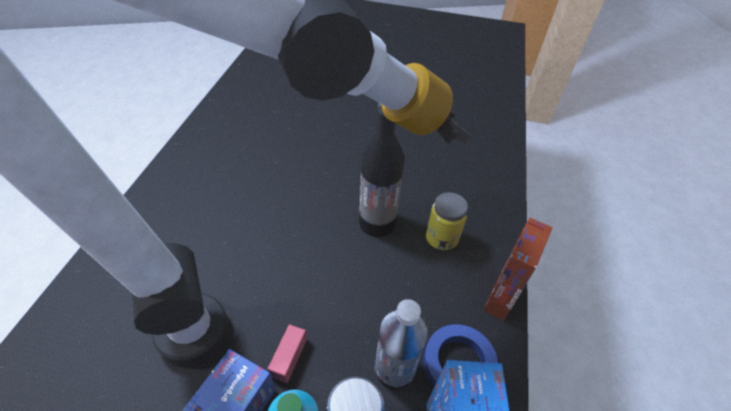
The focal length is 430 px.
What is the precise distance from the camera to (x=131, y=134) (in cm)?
228.8

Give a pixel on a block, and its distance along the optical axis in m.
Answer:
(287, 353), 0.676 m

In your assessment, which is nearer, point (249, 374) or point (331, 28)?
point (331, 28)

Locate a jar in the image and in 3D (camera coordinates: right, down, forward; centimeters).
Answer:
[446, 221], at (14.9, 2.9, 79.2)

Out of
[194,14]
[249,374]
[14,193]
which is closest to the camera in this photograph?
[194,14]

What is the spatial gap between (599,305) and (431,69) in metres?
1.176

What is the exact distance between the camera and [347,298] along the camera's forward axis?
0.782 metres

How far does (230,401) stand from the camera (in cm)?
59.1

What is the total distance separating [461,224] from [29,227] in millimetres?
1958

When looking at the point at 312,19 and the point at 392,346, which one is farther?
the point at 392,346

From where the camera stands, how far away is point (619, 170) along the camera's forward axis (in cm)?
224.3

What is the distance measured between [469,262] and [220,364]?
18.96 inches

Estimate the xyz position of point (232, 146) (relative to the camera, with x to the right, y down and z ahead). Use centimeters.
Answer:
(-31.8, -14.2, 103.5)

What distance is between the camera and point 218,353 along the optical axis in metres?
0.708

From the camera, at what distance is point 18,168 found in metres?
0.371

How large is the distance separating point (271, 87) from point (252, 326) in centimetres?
70.6

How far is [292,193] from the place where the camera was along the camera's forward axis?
0.943m

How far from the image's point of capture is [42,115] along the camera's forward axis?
1.208 feet

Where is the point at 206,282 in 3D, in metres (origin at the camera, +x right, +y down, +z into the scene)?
(-0.291, 0.142, 0.793)

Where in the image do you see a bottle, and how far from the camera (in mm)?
(381, 179), 748 mm
